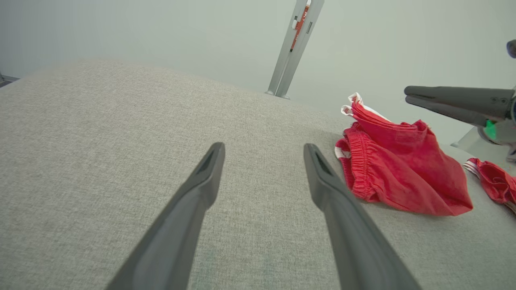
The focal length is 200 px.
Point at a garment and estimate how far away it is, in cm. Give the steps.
Position in the image: (395, 173)
Edge pixels: (341, 138), (467, 192)
Span in pixels = √((467 − 341)² + (192 − 138)²) = 137 px
Actual span ≈ 17.1 cm
Depth = focal length × actual span ÷ span in pixels = 200 × 17.1 ÷ 137 = 25.0 cm
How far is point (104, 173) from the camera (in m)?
0.18
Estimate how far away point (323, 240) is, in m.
0.19
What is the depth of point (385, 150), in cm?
24.4
